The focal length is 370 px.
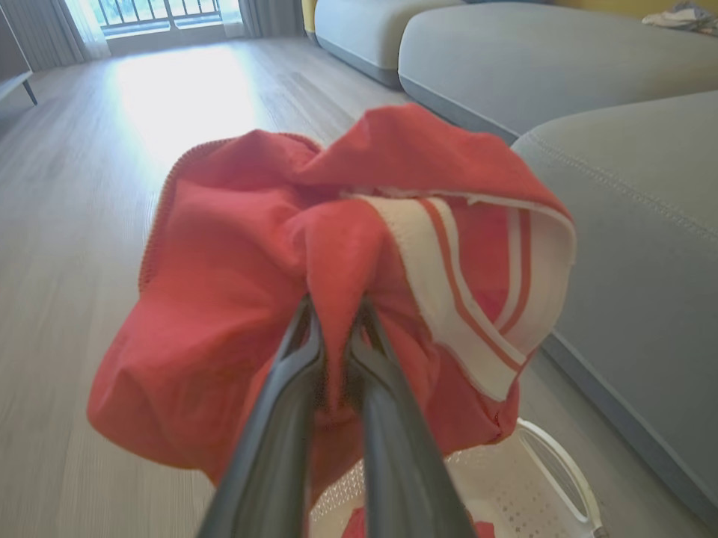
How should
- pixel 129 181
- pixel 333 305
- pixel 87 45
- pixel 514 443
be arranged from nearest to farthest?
pixel 333 305 < pixel 514 443 < pixel 129 181 < pixel 87 45

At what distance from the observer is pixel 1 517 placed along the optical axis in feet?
1.563

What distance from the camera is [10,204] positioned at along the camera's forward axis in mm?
1107

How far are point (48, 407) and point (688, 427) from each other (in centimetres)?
90.2

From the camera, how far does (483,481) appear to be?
0.480 metres

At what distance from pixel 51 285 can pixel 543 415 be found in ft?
3.438

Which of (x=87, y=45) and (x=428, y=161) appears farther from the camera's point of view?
(x=87, y=45)

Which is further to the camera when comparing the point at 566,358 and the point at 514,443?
the point at 566,358

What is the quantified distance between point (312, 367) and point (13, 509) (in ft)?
2.320

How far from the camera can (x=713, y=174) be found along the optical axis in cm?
38.3

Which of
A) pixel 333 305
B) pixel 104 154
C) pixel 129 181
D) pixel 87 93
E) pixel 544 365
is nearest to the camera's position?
pixel 333 305

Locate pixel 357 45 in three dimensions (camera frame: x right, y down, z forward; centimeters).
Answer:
(-1.1, -116.7, 187.9)

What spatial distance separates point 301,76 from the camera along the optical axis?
2030 millimetres

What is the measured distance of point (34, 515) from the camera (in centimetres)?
48.0

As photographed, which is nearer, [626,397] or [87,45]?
[626,397]

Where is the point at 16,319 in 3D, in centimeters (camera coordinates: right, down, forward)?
(-73.9, 11.0, 74.8)

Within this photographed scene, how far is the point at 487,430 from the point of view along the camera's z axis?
0.159 metres

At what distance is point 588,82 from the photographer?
2.709 ft

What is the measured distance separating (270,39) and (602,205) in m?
3.168

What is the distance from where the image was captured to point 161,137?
143.9cm

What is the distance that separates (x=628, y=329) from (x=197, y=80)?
7.784ft

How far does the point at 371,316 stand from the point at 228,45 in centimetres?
334.6

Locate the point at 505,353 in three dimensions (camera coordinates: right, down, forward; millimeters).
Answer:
(54, 31, 139)
